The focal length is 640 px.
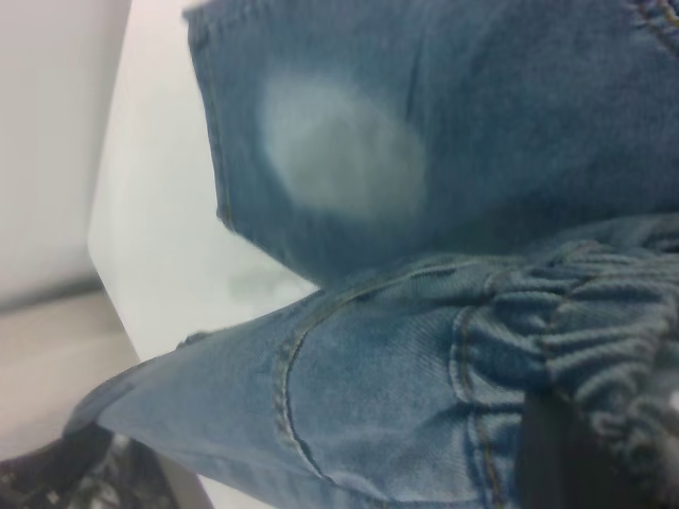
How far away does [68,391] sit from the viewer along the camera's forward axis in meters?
1.061

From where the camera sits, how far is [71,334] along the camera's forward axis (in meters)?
1.052

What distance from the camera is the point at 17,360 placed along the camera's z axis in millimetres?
1005

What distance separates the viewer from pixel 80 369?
1.059 m

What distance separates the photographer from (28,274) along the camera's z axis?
3.298 ft

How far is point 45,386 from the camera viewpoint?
1.037 metres

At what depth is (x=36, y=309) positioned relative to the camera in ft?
3.499
